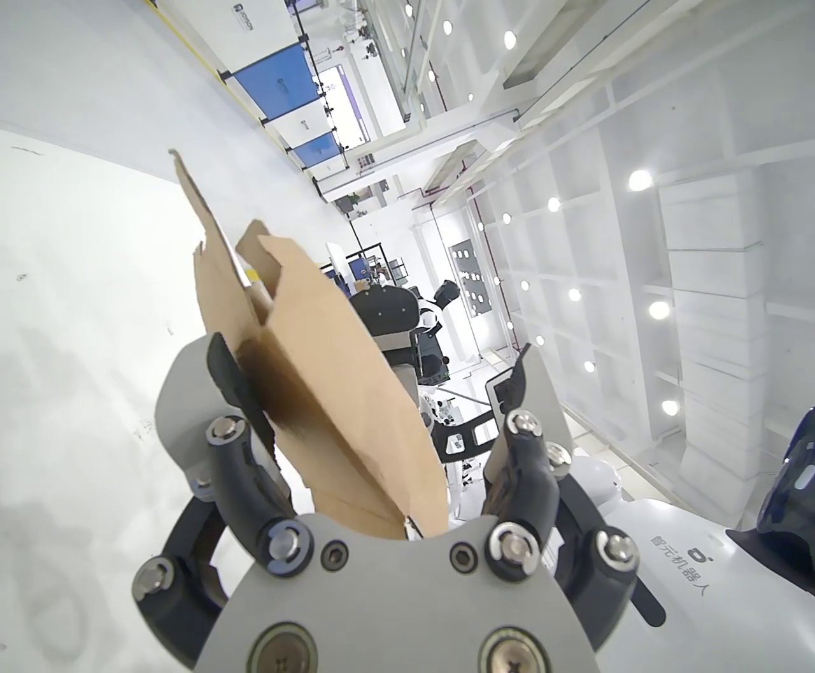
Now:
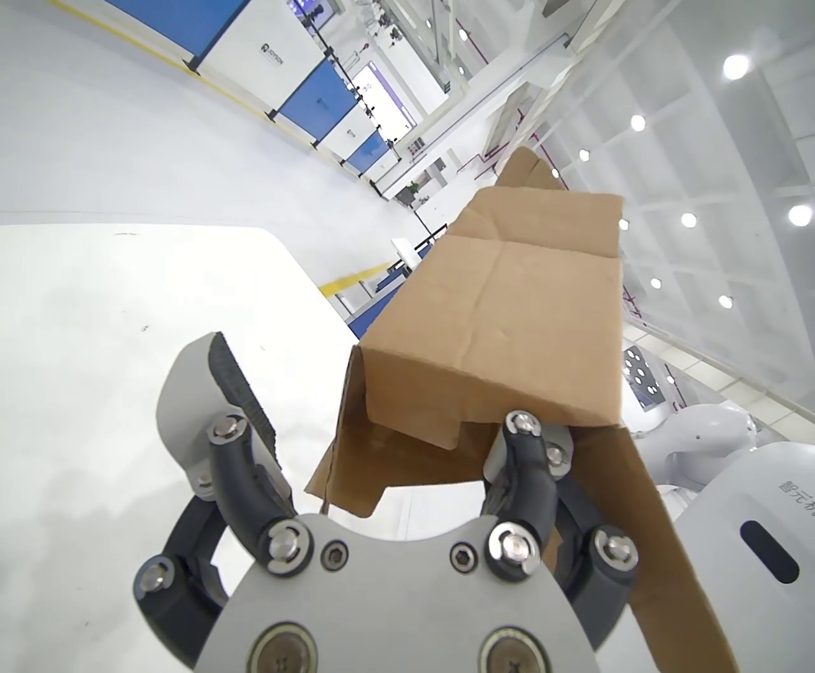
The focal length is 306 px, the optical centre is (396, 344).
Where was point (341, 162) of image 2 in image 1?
[287, 149]
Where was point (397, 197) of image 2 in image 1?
[336, 203]
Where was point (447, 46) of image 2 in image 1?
[415, 81]
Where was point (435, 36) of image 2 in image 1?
[408, 66]
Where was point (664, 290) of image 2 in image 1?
[545, 347]
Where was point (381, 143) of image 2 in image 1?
[333, 145]
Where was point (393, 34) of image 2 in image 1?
[369, 49]
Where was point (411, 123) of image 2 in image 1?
[365, 138]
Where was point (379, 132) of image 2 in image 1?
[333, 134]
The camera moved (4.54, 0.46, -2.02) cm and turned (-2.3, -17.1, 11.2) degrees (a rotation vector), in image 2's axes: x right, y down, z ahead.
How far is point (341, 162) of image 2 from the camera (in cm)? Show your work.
Match in image 1: (287, 149)
Lens distortion: small
Without the rotation = (287, 149) rotated by (2.3, 17.1, -11.2) degrees = (346, 162)
Disparity in x = 346 - 341 = 5 px, too small to triangulate
Depth ~ 548.1 cm
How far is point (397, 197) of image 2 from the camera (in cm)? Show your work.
Match in image 1: (336, 203)
Lens distortion: small
Without the rotation = (336, 203) rotated by (2.3, 17.1, -11.2) degrees = (400, 197)
Disparity in x = 400 - 397 = 3 px, too small to triangulate
Depth ~ 650.4 cm
